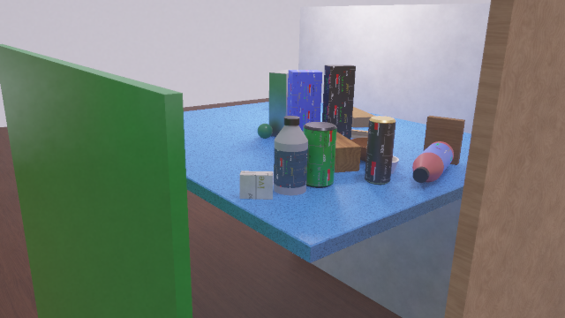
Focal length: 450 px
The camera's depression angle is 17 deg.
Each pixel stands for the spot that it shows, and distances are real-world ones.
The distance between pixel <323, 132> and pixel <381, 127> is 4.7 in.
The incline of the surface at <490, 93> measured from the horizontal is 90 deg.
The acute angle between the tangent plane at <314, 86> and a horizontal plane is 90 deg.
